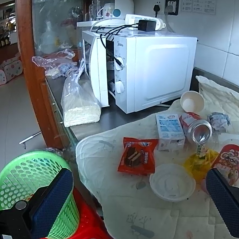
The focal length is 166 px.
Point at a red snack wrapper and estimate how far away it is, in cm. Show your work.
Pixel: (136, 155)
Edge pixels: (122, 154), (154, 157)
Size in the image = √((154 - 122)² + (157 - 154)²) = 32 px
Physical size ≈ 7.1 cm
Depth = focal length × physical size / size in the image = 166 × 7.1 / 32 = 36.8 cm
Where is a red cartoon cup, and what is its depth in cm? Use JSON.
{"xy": [232, 161], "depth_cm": 29.1}
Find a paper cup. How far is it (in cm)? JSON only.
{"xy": [191, 101], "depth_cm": 48.5}
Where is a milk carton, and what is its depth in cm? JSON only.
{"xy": [169, 128], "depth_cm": 41.6}
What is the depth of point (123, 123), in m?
0.504
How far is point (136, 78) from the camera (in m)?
0.467
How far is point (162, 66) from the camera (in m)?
0.495
